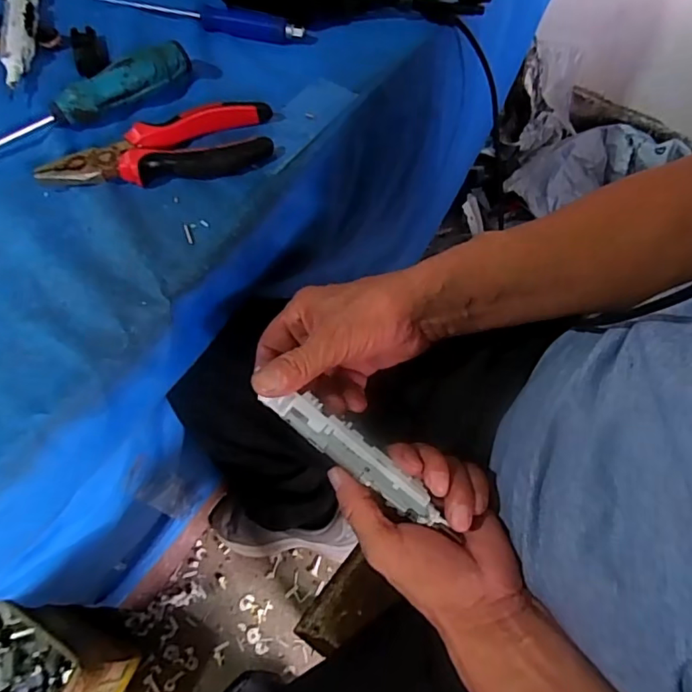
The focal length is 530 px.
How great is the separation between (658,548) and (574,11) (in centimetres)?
89.4

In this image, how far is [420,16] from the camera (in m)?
0.478

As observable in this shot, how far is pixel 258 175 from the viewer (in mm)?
391

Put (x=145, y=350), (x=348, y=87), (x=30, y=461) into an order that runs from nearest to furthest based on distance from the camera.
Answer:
(x=30, y=461)
(x=145, y=350)
(x=348, y=87)

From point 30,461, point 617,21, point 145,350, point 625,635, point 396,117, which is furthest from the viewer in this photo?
point 617,21

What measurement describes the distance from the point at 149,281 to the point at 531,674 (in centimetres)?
31.3

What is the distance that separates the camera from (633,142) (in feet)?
3.024

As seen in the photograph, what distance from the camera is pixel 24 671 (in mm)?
774

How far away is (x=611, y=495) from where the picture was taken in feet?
0.898

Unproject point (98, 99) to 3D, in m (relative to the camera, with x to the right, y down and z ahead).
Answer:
(-0.183, -0.185, 0.404)

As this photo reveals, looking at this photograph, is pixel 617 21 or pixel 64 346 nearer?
pixel 64 346

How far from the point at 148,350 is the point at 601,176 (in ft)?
3.065

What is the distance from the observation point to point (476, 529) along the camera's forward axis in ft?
1.083

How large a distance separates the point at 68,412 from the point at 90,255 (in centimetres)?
10.4

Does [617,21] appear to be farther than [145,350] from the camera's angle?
Yes

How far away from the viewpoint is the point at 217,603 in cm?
84.6

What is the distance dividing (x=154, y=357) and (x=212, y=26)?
0.313m

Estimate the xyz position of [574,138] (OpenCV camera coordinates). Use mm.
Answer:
(429, -388, 948)

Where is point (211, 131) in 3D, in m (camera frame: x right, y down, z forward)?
(-0.101, -0.163, 0.406)

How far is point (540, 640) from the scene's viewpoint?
28.5 cm

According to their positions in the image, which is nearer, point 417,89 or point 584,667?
point 584,667

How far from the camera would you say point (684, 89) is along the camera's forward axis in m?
0.846

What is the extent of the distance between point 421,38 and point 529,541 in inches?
17.19
